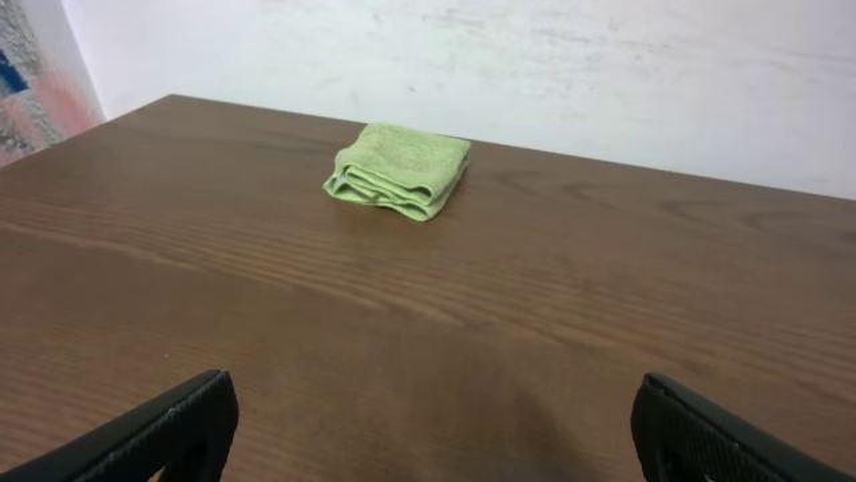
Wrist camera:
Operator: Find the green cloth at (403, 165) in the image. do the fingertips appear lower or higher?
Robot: Lower
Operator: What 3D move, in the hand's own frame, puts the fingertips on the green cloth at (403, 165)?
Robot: Left by 1.2 inches / down by 2.3 inches / forward by 15.0 inches
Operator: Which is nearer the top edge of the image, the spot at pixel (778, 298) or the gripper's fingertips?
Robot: The spot at pixel (778, 298)
